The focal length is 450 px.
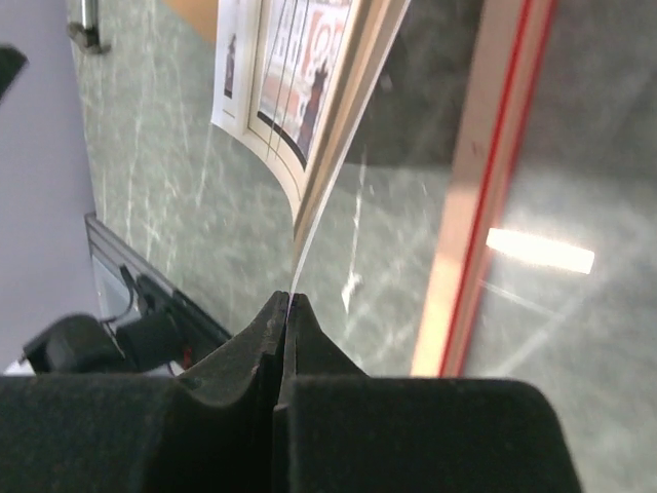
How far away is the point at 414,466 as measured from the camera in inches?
1.18

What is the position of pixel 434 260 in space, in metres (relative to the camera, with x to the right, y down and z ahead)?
(0.053, 0.007, 0.226)

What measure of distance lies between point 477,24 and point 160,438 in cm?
21.8

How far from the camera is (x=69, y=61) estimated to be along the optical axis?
0.577 m

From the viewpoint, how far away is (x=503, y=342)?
23.2 centimetres

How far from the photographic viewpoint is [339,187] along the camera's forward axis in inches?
11.23

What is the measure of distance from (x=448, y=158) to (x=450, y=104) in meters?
0.026

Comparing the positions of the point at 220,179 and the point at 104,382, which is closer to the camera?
the point at 104,382

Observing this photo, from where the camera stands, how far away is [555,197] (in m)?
0.197

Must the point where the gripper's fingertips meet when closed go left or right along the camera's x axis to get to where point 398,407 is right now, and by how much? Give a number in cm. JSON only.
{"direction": "right", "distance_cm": 1.8}

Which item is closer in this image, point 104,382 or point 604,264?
point 104,382

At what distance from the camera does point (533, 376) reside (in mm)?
226

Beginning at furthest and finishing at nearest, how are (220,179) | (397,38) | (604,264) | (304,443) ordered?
(220,179)
(397,38)
(604,264)
(304,443)

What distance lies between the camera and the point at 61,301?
0.705 m

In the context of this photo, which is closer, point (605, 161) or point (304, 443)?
point (304, 443)

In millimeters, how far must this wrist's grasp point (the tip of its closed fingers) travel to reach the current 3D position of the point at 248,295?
259

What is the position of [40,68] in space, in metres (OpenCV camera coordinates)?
(-0.377, -0.233, 0.557)

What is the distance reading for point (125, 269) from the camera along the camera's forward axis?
54.8cm

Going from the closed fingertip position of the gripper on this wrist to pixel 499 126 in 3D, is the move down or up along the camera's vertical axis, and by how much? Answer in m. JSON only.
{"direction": "up", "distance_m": 0.069}

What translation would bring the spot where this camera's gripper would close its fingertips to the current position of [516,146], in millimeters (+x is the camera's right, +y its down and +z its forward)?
(97, -63, 53)

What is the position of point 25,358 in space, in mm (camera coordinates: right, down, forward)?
(-293, 109, 413)

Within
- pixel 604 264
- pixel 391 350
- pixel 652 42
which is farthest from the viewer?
pixel 391 350

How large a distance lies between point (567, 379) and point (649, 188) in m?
0.094

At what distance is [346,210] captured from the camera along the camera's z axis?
0.287 meters

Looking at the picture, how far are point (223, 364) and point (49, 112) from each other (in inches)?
25.61

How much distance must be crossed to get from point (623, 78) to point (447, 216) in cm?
8.5

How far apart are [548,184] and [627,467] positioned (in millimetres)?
132
